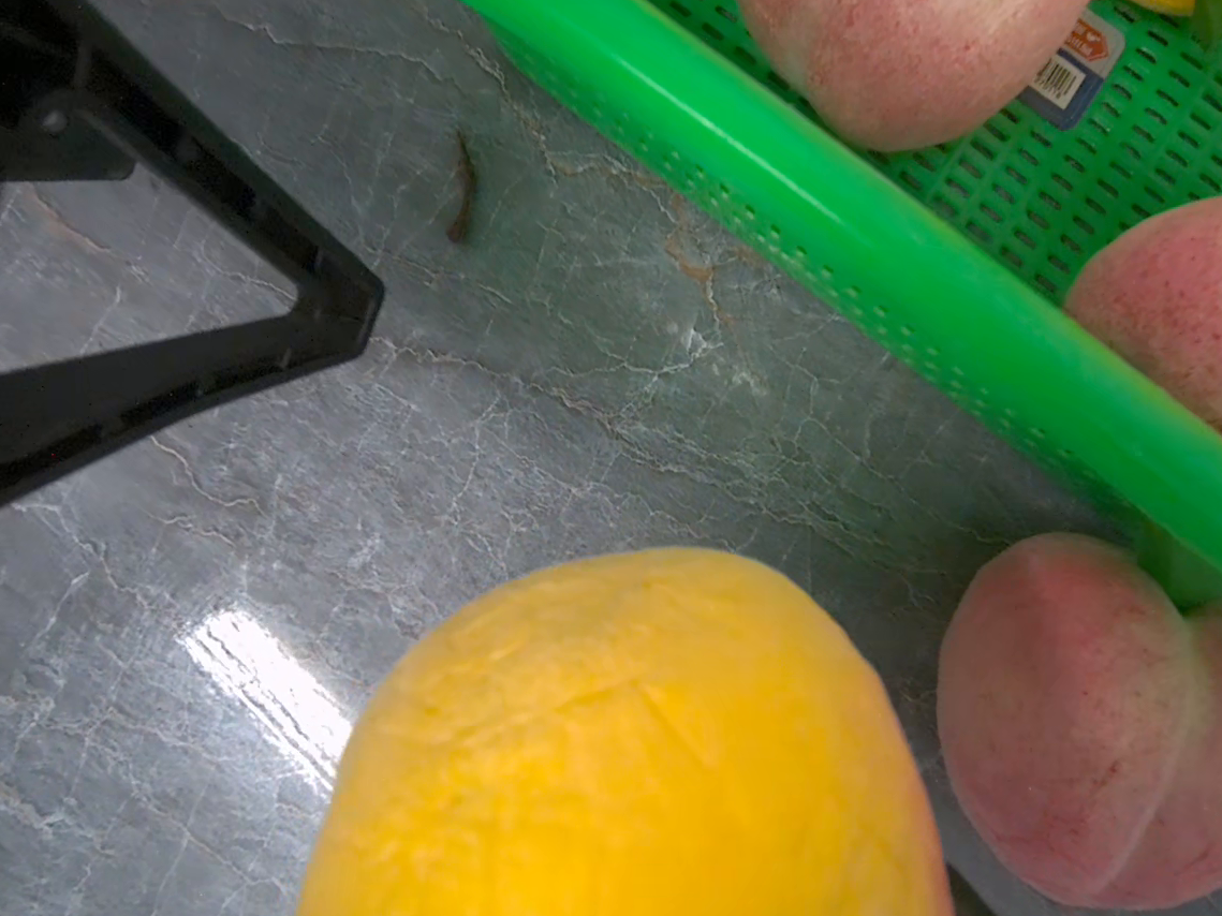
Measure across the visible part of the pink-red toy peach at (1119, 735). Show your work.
Real span ≈ 6.2 cm
Opposite edges: (1044, 895), (1179, 610)
Apparent span = √((1179 − 1044)² + (895 − 610)²) = 315 px
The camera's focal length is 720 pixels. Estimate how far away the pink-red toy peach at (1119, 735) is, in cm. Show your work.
Distance = focal length × real span ÷ apparent span = 720 × 6.2 ÷ 315 = 14.2 cm
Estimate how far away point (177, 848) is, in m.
0.192
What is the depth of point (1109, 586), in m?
0.145
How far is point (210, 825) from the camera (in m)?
0.193
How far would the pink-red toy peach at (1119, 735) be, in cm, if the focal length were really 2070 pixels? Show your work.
Distance = focal length × real span ÷ apparent span = 2070 × 6.2 ÷ 315 = 40.7 cm
